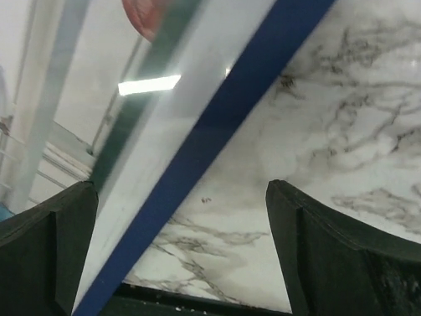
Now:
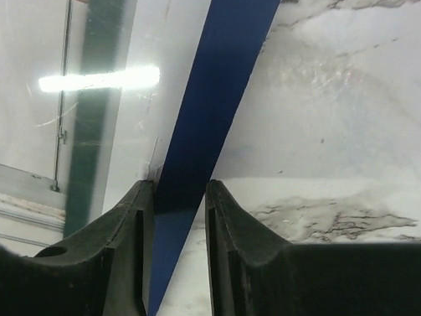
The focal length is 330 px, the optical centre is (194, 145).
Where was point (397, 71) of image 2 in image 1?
out of view
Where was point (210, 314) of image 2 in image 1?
[224, 190]
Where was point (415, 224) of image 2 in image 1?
out of view
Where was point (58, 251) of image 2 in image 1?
on the gripper
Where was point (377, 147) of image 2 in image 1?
out of view
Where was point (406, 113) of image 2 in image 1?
out of view
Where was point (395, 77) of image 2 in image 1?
out of view
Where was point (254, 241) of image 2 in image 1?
on the gripper
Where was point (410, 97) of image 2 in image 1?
out of view
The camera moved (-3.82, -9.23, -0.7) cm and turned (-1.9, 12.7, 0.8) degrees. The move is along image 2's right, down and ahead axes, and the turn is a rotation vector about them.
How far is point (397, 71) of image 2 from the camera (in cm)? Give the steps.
Match in image 1: out of view, so can't triangulate
Depth by eye: about 12.5 cm
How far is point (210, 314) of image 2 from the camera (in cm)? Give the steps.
Match in image 1: (224, 190)
Lens distortion: small
Corrected for the turn = (224, 190) rotated by (1.9, -12.7, -0.8) degrees = (151, 179)
Disparity in y = 179 - 314 = -135 px
Pixels from centre = 179 - 145 = 34 px
Depth = (focal length * move down - pixels from centre * move ahead) / disparity = (330 * (-9.23) - 34 * (-0.7)) / (-135) = (-3045.9 - (-23.8)) / (-135) = -3022.1 / (-135) = 22.4 cm
